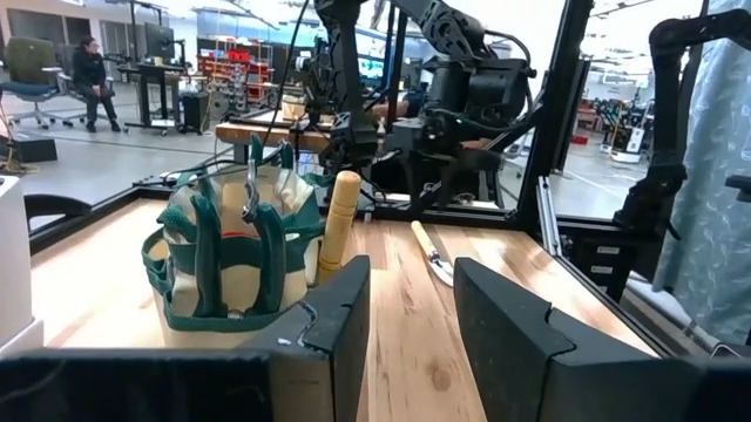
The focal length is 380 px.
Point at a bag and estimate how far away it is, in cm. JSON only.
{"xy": [230, 267], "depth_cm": 22.4}
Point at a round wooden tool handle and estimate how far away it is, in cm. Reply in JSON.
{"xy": [428, 247], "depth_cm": 58.9}
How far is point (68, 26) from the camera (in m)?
4.43
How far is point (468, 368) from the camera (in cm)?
35.4
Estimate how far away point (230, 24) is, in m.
4.71
